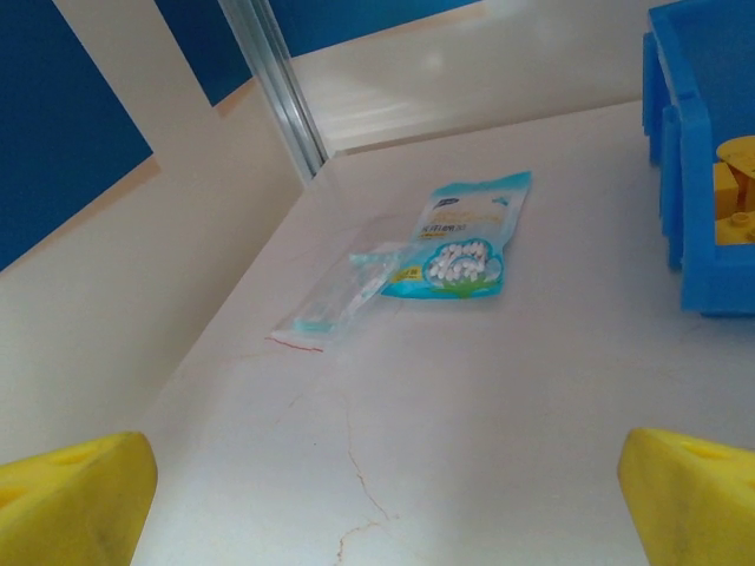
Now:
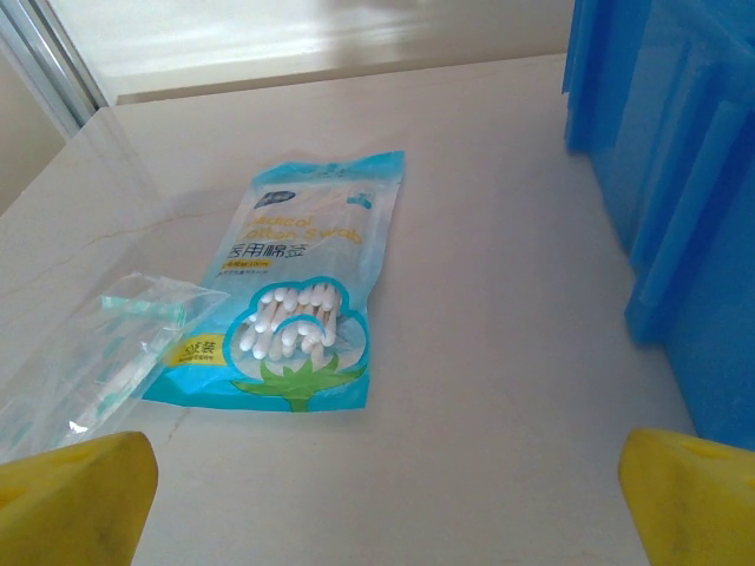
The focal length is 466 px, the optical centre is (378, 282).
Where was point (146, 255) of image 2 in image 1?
[369, 237]
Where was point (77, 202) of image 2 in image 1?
[323, 212]
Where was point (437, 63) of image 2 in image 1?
[561, 112]
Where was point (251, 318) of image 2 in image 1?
[436, 259]
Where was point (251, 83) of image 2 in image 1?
[424, 136]
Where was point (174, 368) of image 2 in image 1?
[395, 282]
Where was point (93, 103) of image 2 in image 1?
[321, 157]
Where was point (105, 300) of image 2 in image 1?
[351, 256]
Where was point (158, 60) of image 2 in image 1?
[364, 126]
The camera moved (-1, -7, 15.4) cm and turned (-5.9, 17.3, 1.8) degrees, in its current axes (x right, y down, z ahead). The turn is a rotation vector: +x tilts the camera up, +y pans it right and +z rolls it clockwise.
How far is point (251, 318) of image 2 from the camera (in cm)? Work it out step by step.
Match in image 1: (436, 259)
Lens distortion: small
Without the rotation = (436, 259) rotated by (5.9, -17.3, -1.8) degrees = (292, 210)
Shift in y = 210 − 318 = -108 px
Pixels from centre = 210 − 282 = -72 px
Depth = (focal length × move down − pixels from centre × move ahead) ÷ shift = (466 × (-7) − (-72) × 15.4) ÷ (-108) = (-3262 − (-1108.8)) ÷ (-108) = -2153.2 ÷ (-108) = 19.9 cm
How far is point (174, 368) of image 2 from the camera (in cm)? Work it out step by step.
Match in image 1: (395, 282)
Lens distortion: small
Without the rotation = (395, 282) rotated by (5.9, -17.3, -1.8) degrees = (250, 234)
Shift in y = 234 − 368 = -134 px
Pixels from centre = 234 − 282 = -48 px
Depth = (focal length × move down − pixels from centre × move ahead) ÷ shift = (466 × (-7) − (-48) × 15.4) ÷ (-134) = (-3262 − (-739.2)) ÷ (-134) = -2522.8 ÷ (-134) = 18.8 cm
